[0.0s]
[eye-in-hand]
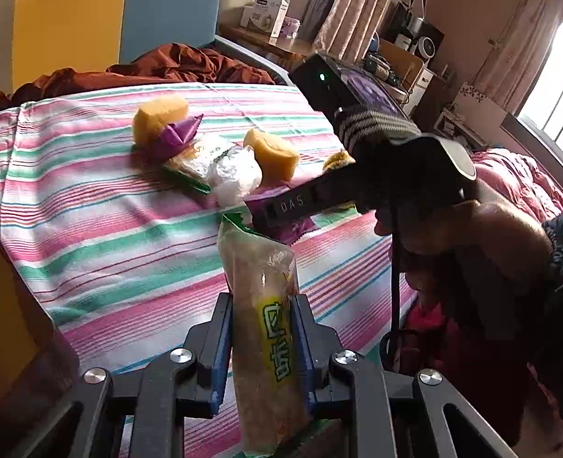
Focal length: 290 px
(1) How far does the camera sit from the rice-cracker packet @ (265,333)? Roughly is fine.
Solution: 10 cm.
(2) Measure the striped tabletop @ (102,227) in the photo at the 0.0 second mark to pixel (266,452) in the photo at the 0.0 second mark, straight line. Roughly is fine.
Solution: 21 cm.
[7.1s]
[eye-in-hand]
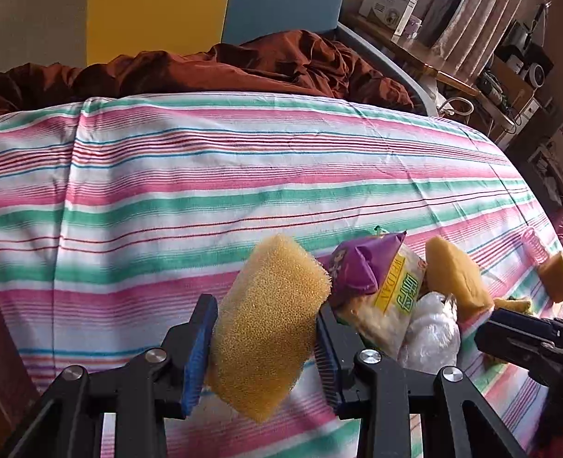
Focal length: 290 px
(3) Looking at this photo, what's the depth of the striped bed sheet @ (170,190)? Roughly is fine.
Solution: 20 cm.
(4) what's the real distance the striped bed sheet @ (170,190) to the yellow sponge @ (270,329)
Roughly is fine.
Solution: 15 cm.
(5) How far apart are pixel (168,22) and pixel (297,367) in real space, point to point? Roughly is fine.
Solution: 81 cm.
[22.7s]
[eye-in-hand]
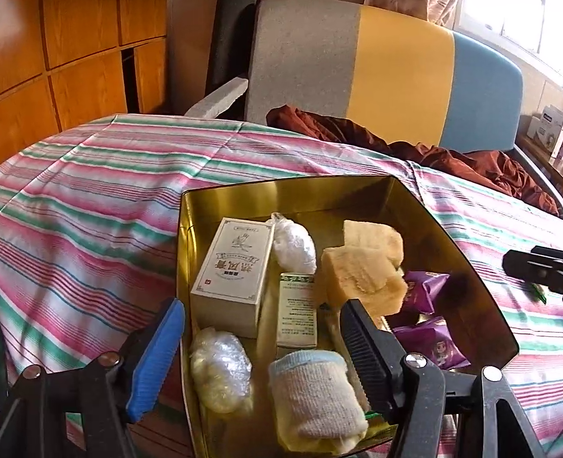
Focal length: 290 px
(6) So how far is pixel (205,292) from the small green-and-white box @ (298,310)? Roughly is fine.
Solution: 7 cm.
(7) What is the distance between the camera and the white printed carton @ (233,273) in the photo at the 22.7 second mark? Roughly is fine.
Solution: 22 cm.
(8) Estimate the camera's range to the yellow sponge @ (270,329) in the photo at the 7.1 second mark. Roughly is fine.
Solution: 10 cm.
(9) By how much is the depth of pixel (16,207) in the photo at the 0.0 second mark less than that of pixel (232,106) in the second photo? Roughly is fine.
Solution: 11 cm.
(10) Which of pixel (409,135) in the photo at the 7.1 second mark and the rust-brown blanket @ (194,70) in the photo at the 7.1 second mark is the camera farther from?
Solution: Pixel (409,135) in the photo at the 7.1 second mark.
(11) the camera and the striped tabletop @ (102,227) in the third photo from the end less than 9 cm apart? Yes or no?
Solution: No.
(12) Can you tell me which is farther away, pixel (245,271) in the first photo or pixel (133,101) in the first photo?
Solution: Pixel (133,101) in the first photo.
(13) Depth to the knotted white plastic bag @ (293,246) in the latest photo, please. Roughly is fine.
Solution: 27 cm.
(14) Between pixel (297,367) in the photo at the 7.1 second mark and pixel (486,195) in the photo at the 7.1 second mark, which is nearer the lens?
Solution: Pixel (297,367) in the photo at the 7.1 second mark.
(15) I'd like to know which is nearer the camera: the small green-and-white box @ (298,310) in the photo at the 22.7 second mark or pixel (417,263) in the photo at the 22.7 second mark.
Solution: The small green-and-white box @ (298,310) in the photo at the 22.7 second mark.
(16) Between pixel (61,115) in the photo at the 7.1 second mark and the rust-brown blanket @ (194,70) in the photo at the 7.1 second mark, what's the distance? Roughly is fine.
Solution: 16 cm.
